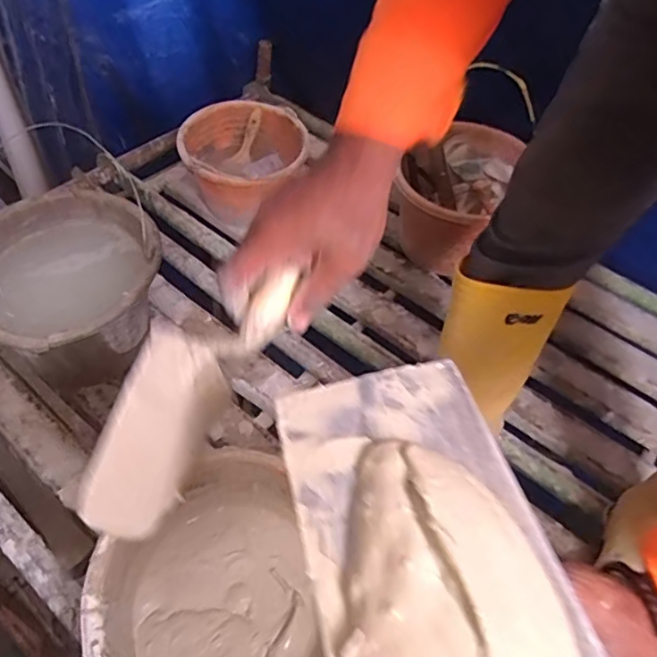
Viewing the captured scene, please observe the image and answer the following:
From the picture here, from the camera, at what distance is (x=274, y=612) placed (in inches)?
24.06

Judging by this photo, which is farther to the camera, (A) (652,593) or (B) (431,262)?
(B) (431,262)

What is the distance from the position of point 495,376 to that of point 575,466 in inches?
10.96

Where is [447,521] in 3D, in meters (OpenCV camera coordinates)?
(0.047, 0.076, 0.232)

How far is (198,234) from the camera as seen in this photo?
1.11 metres

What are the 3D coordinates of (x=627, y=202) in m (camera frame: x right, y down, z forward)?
(0.278, -0.118, 0.547)

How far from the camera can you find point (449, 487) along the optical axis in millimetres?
248

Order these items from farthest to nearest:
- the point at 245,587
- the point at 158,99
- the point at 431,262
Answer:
1. the point at 158,99
2. the point at 431,262
3. the point at 245,587

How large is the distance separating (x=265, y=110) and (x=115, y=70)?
0.58m

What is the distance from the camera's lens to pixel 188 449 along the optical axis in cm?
41.5

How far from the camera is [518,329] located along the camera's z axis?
680 millimetres

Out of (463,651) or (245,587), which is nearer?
(463,651)

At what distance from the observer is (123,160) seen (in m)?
1.21

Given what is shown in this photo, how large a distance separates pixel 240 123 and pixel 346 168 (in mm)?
840

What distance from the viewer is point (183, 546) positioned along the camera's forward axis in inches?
25.50

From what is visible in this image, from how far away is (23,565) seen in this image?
704mm

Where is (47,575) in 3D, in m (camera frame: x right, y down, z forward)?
(-0.350, 0.308, 0.704)

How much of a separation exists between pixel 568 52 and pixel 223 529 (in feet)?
2.63

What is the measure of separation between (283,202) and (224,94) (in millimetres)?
1173

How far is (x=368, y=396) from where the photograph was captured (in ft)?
0.99

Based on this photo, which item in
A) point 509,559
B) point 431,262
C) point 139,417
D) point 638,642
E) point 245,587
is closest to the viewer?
point 509,559

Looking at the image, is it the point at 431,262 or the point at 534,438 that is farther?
the point at 431,262

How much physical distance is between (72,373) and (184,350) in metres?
0.52
